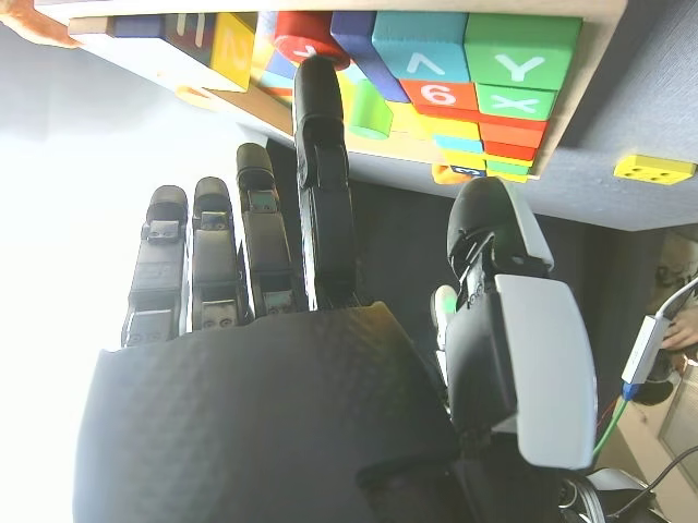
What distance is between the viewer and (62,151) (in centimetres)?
35.6

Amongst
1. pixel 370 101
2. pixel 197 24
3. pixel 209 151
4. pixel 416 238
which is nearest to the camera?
pixel 197 24

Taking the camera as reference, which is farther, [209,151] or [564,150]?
[209,151]

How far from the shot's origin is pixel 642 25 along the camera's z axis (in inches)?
4.82

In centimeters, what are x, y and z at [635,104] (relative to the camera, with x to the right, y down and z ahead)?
(15.4, -9.6, 17.8)

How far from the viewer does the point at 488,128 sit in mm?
165

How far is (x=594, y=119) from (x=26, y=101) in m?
0.498

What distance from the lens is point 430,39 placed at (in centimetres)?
10.4

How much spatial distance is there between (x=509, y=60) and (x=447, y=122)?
2.76 inches

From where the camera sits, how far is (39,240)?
0.360 meters

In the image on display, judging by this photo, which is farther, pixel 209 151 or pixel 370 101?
pixel 209 151

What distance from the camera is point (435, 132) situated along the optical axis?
0.626 ft

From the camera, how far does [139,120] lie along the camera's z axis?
15.63 inches

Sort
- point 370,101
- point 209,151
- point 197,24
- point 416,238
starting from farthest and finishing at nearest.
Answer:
1. point 416,238
2. point 209,151
3. point 370,101
4. point 197,24

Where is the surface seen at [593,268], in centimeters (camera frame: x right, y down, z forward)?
(60.2, -2.9, 84.2)

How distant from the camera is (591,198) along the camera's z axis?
0.416 m

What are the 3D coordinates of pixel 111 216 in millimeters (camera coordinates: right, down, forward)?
(-286, -77, 404)

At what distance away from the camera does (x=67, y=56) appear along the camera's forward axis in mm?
329

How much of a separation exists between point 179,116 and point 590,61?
0.455m

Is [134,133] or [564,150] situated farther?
[134,133]

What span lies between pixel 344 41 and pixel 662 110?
0.596 feet

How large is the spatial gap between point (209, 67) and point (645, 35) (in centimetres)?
19.2

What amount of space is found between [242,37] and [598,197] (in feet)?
1.375
